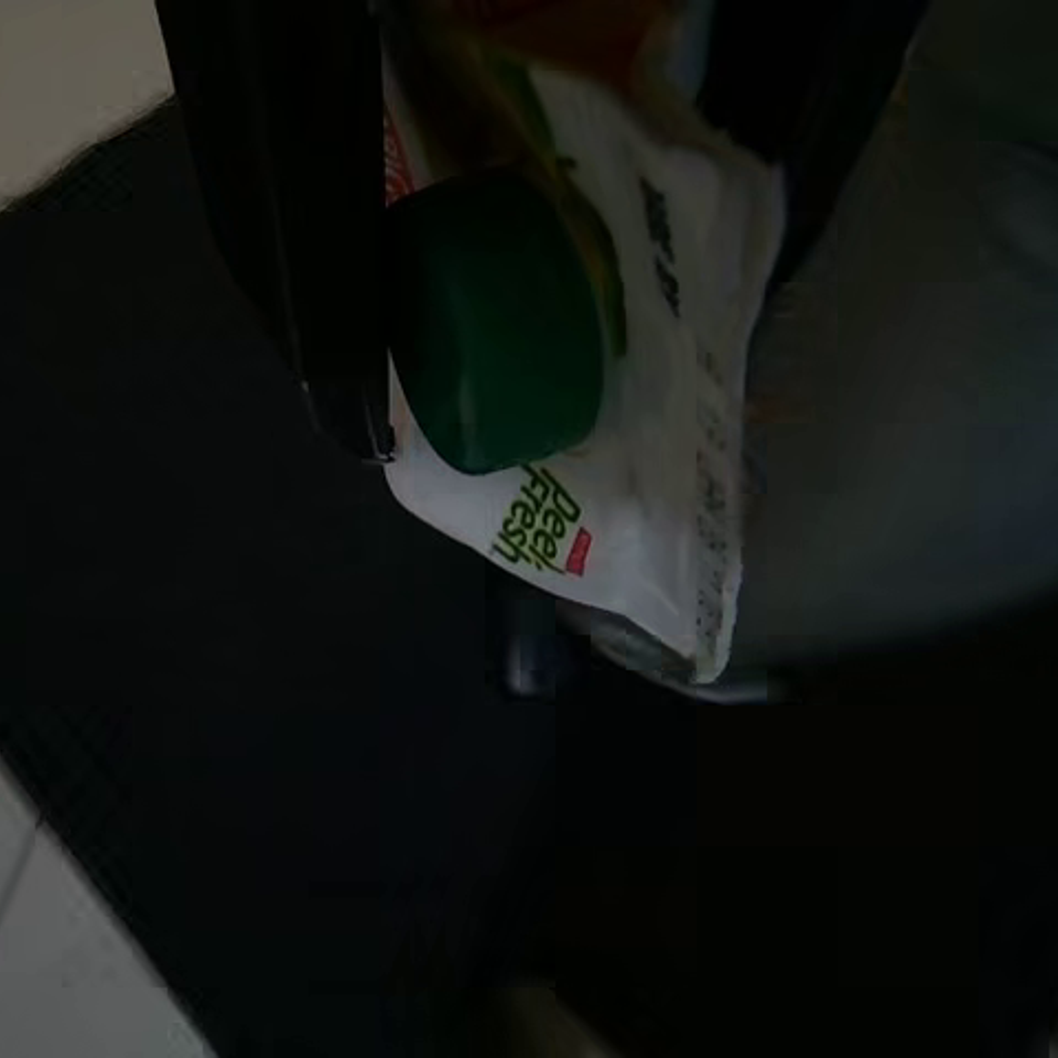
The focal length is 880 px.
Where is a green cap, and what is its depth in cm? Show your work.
Pixel: (508, 349)
Opposite edges: (440, 183), (549, 456)
Size in pixels = √((549 - 440)² + (456 - 183)²) = 294 px
Physical size ≈ 2.6 cm
Depth = focal length · physical size / size in pixels = 880 · 2.6 / 294 = 7.8 cm
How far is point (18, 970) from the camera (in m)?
0.556
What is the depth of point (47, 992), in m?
0.554
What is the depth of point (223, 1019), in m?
0.545
